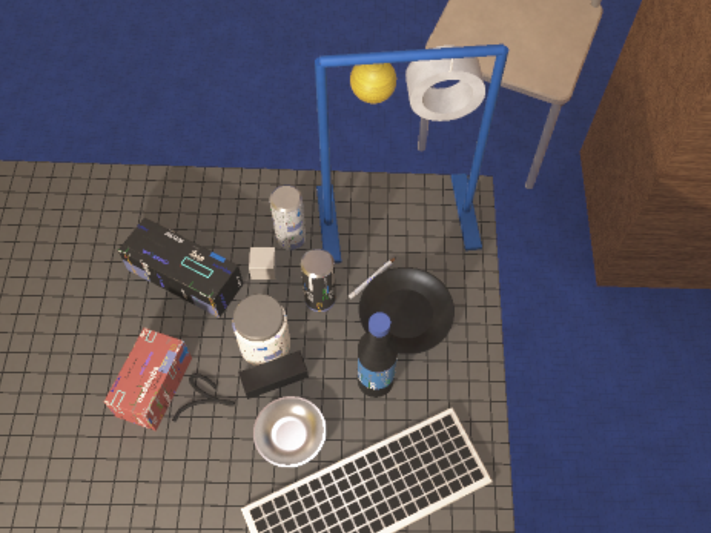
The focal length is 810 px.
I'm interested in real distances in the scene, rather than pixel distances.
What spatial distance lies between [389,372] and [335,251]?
28.5cm

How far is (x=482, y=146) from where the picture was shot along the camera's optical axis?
1.288 m

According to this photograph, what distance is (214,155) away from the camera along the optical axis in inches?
105.78

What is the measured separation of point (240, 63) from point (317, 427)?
74.45 inches

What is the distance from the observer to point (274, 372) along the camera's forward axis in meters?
1.302

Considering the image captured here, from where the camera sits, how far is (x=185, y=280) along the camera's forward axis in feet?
4.380

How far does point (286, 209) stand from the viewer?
1326 millimetres

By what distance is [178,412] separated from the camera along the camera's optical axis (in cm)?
130.0

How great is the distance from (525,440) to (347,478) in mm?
1123

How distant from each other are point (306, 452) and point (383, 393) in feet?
0.497

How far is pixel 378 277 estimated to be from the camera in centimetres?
139.7

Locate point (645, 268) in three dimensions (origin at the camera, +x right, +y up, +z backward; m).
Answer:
(0.855, -0.005, -2.347)

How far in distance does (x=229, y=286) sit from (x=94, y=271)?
9.83 inches

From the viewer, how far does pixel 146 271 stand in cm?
137.4

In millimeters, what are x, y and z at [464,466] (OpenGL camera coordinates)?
(168, -307, -1247)

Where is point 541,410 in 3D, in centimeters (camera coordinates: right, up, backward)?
(52.6, -41.0, -228.1)

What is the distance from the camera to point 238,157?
8.808ft
